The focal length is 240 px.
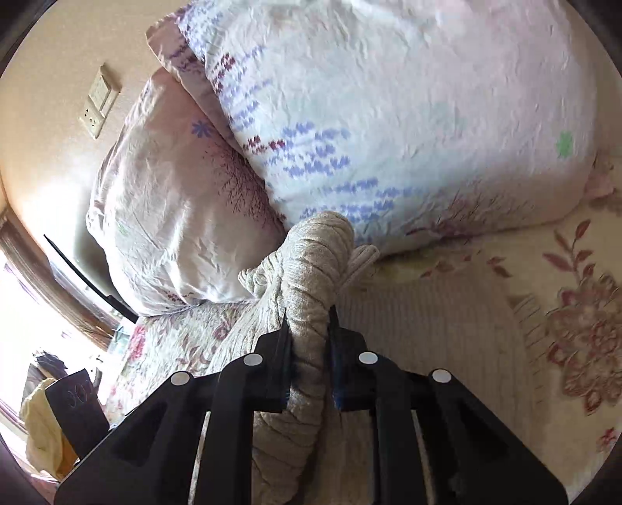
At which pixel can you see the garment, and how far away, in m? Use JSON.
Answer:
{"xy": [311, 272], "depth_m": 0.113}

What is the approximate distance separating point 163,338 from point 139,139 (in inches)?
15.33

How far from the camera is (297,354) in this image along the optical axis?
0.10 metres

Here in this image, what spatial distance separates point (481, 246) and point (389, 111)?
0.17 m

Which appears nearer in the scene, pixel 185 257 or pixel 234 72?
pixel 234 72

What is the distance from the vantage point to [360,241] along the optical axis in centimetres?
24.1

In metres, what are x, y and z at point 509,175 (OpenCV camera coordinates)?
(0.153, -0.059, 0.130)

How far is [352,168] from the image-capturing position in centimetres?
17.9

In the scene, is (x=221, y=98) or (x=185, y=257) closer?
(x=221, y=98)

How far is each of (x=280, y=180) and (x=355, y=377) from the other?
0.19 metres

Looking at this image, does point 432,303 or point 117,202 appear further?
point 117,202

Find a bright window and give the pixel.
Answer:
(23,330)

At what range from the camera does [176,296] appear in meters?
0.38

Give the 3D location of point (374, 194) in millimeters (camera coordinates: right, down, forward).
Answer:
(53, -47, 189)

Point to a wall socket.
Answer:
[99,101]

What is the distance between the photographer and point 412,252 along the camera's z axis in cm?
25.0

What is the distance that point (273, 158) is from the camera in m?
0.21

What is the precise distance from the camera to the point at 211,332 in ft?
1.14

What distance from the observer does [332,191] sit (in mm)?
204

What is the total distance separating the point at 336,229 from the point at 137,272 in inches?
14.52
